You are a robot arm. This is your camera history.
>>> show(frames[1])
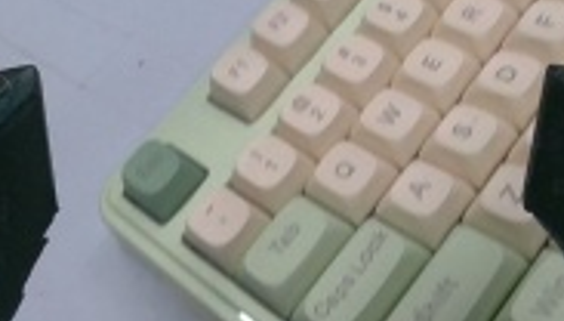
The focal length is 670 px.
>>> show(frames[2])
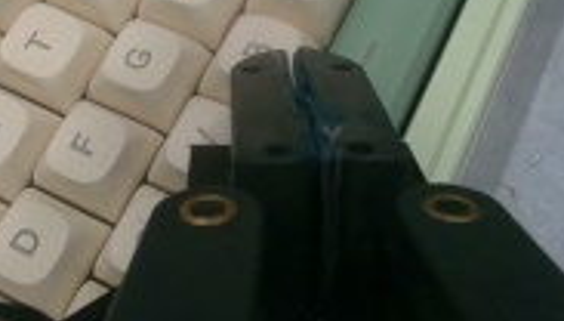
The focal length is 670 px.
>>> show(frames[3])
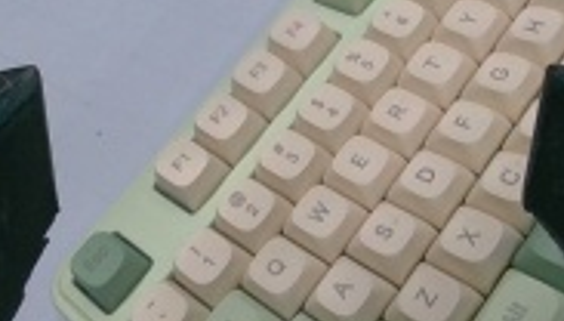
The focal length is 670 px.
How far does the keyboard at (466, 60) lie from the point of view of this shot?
Approximately 197 mm.
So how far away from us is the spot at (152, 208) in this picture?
Close to 208 mm.
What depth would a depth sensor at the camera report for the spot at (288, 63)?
Estimated at 215 mm.
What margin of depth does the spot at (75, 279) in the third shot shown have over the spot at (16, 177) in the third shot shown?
by 109 mm
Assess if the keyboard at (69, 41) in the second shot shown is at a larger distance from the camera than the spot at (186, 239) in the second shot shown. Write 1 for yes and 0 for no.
1
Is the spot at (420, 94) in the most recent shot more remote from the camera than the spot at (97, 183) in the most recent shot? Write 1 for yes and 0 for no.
0
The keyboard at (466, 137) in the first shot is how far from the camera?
162 mm or so.
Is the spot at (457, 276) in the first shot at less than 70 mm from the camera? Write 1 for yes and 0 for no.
0
